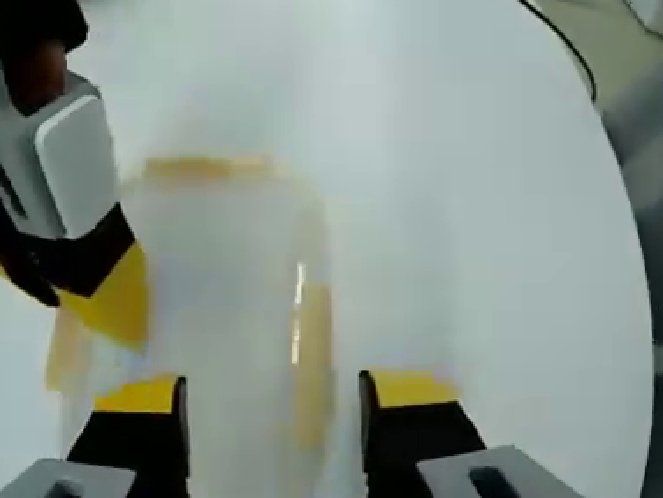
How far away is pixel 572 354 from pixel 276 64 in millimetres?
307

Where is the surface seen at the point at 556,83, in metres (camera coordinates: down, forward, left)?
(-0.134, 0.263, -0.205)

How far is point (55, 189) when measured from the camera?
0.06 m

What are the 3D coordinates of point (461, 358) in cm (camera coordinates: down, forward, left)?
(6.2, 19.6, -7.4)

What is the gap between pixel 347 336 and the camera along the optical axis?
0.670ft

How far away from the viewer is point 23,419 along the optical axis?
18.1 centimetres

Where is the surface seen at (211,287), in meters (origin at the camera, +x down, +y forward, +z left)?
(0.024, 0.217, 0.071)

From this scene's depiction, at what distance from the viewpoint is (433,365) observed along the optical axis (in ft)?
0.64

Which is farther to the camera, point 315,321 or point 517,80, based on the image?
point 517,80

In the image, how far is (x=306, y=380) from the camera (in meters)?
0.20

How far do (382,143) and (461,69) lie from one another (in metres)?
0.11

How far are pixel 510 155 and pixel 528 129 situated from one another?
3.4cm

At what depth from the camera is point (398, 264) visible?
21.7cm

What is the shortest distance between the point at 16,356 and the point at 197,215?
18.4cm

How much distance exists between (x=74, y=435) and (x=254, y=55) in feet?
1.08

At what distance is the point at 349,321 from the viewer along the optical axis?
0.21 m

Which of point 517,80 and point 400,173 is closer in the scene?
point 400,173

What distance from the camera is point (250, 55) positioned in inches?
11.27

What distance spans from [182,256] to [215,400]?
93 millimetres

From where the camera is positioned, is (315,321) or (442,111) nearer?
(315,321)

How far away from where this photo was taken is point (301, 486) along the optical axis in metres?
0.17
